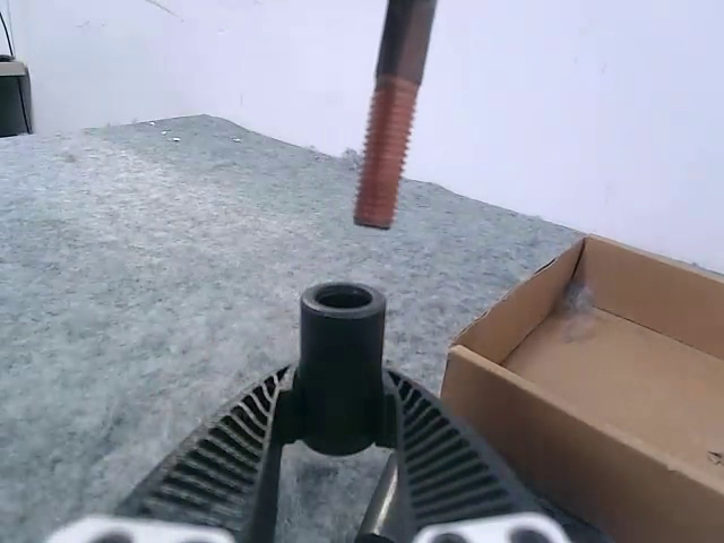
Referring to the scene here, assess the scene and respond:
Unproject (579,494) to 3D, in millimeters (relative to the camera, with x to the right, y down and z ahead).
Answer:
(68, 74, 169)

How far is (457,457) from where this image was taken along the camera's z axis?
0.089 m

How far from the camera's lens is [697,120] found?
371 millimetres

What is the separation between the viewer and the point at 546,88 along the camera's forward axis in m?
0.430

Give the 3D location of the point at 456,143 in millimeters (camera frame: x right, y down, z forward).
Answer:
(81, -126, 497)

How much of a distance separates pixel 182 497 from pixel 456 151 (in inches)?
18.16

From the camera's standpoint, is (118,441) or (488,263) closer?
(118,441)

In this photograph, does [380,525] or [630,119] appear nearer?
[380,525]

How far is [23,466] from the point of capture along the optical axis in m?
0.172

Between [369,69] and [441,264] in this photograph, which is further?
[369,69]

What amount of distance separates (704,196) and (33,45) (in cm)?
119.7

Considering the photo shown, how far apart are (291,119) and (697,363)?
0.510 metres

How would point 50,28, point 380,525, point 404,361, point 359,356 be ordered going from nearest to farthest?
point 359,356 < point 380,525 < point 404,361 < point 50,28

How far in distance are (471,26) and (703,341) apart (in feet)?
1.070

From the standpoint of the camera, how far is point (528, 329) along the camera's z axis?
0.272 meters

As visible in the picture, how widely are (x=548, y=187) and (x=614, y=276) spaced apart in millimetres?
187

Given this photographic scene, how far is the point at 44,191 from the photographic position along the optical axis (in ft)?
1.332

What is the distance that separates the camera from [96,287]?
0.915 ft

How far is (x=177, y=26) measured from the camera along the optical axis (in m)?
0.712

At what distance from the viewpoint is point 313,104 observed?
0.599 m

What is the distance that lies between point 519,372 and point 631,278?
9.0 centimetres

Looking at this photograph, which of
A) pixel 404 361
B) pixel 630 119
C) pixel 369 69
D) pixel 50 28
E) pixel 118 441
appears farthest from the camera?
pixel 50 28

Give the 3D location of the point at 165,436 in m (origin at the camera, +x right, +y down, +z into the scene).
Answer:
(-0.077, 0.061, 0.190)
